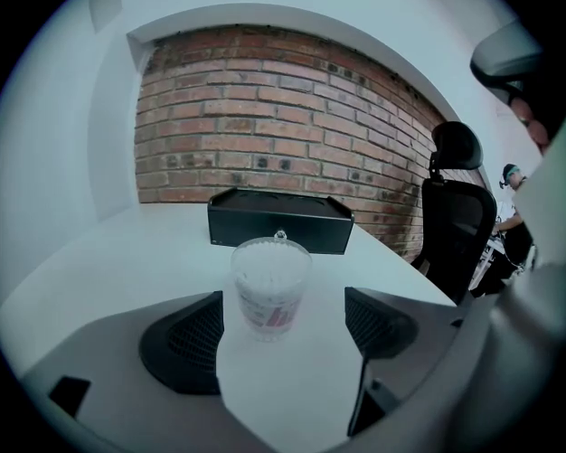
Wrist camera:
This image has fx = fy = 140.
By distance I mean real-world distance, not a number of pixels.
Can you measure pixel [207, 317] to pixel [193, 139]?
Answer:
0.514 m.
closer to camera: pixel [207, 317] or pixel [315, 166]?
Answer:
Pixel [207, 317].
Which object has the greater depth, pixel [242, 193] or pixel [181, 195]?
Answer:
Pixel [181, 195].
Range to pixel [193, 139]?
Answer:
0.358 m.
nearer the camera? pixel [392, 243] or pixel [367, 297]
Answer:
Pixel [367, 297].
